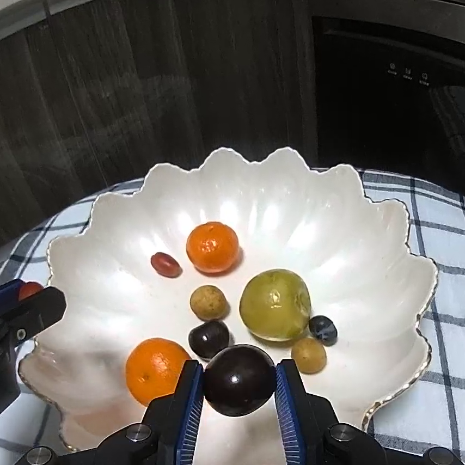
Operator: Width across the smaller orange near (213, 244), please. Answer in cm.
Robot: Around 4.4 cm.
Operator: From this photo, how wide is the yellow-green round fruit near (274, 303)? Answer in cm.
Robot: Around 4.6 cm.
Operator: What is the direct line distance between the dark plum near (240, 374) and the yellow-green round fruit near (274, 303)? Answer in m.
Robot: Around 0.099 m.
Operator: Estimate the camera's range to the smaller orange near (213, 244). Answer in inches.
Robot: Around 10.5 in.
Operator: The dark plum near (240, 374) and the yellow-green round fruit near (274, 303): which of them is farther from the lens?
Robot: The yellow-green round fruit.
